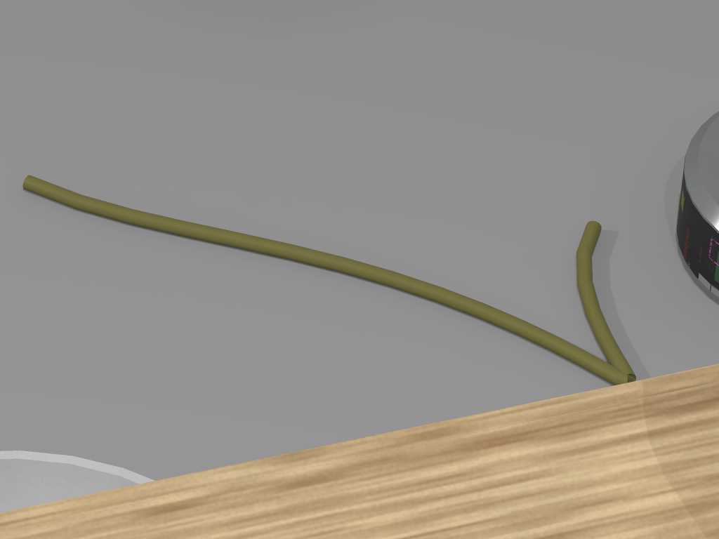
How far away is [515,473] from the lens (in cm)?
48.0

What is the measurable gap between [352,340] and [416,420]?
3.9 centimetres

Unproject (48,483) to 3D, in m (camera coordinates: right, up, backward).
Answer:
(-0.085, -0.059, -0.806)

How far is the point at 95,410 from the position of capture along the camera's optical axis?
0.892 m

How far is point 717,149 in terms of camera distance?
36.58 inches

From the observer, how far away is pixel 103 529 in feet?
1.542

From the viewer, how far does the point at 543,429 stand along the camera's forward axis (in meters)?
0.487

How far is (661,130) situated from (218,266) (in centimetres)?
16.1

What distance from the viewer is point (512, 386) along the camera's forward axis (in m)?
0.902

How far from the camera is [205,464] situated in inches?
34.52

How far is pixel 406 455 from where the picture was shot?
0.482m

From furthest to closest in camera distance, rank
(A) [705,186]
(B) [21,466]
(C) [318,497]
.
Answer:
1. (A) [705,186]
2. (B) [21,466]
3. (C) [318,497]

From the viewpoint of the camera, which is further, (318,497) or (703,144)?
(703,144)

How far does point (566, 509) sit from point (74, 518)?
7.9 centimetres

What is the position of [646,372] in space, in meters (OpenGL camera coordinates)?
(0.088, -0.032, -0.907)

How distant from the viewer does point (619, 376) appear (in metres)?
0.899

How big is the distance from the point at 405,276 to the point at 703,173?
9.9 centimetres

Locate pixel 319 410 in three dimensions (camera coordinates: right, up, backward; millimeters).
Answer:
(-12, -43, -894)

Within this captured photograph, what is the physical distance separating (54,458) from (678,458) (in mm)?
349

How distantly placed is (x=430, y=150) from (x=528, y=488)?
1.666 ft

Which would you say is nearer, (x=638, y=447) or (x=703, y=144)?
(x=638, y=447)

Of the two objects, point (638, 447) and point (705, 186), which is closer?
point (638, 447)

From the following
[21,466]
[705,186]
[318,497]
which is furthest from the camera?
[705,186]
